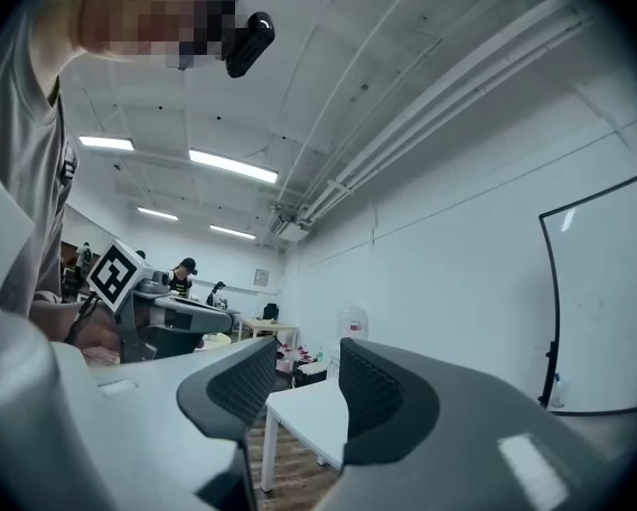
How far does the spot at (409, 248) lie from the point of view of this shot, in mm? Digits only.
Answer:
1499
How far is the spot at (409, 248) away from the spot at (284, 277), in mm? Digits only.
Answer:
4236
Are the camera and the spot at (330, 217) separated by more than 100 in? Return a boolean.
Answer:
True
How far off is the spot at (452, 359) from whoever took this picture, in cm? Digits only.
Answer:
89.2
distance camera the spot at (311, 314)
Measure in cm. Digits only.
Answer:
303.8
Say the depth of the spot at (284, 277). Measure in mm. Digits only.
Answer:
5205
